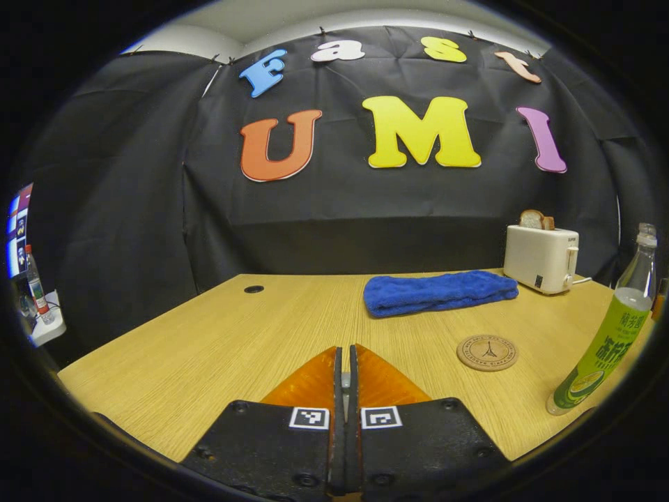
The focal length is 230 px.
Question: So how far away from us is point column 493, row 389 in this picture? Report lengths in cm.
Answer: The depth of point column 493, row 389 is 14.6 cm.

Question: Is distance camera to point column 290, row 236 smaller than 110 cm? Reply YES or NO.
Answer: YES

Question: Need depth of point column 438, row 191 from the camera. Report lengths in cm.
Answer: Point column 438, row 191 sits 55.9 cm from the camera.

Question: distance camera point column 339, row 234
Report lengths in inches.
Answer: The z-distance from the camera to point column 339, row 234 is 25.4 in.

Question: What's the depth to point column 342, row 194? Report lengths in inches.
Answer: In camera coordinates, point column 342, row 194 has a depth of 24.7 in.

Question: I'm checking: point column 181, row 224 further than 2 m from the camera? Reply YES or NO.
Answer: NO

